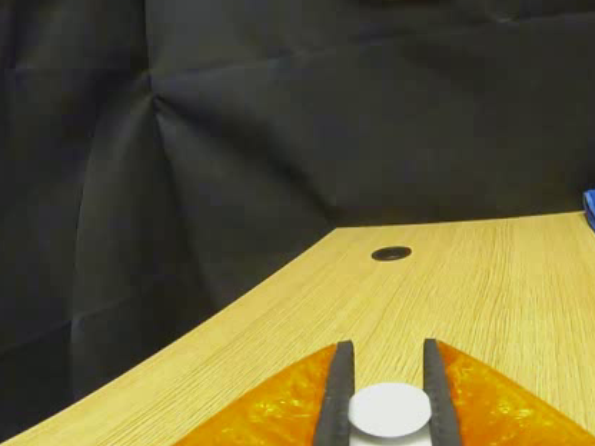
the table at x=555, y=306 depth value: 0.386 metres.
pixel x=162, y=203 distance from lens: 0.725 metres.
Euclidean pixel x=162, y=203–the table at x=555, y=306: 0.588 metres.
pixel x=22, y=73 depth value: 0.483 metres.
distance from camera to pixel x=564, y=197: 0.599 metres.
